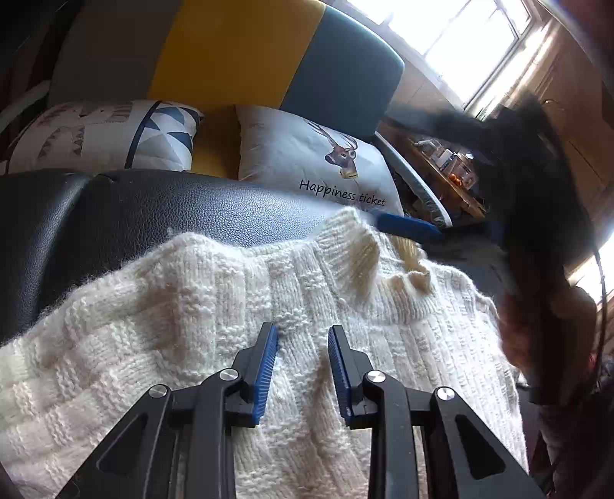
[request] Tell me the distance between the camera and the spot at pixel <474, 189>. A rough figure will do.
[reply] 143 cm
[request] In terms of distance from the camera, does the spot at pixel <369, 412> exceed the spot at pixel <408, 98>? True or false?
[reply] False
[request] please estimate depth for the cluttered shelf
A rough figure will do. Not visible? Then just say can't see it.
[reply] 98 cm
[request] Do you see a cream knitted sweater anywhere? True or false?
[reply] True
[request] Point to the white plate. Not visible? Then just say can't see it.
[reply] can't see it
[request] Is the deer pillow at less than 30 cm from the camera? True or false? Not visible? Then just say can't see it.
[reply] False
